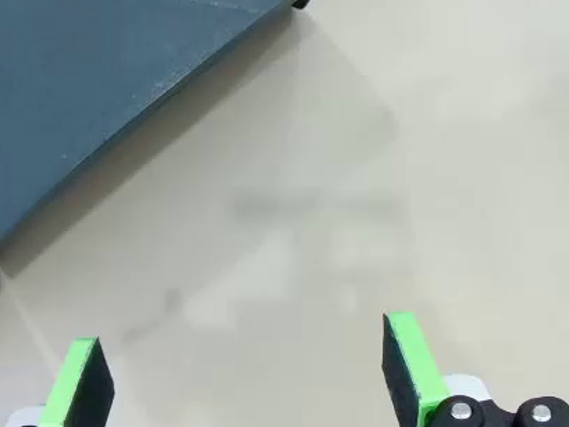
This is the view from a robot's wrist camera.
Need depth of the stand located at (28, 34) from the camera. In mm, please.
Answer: 184 millimetres from the camera.
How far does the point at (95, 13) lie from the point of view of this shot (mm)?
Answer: About 186 millimetres.
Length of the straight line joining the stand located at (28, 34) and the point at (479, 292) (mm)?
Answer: About 240 millimetres, straight-line.
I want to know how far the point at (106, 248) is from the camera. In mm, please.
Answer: 252 millimetres.
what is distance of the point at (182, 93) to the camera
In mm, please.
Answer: It's about 254 millimetres away.
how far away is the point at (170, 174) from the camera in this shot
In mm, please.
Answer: Depth: 252 millimetres.
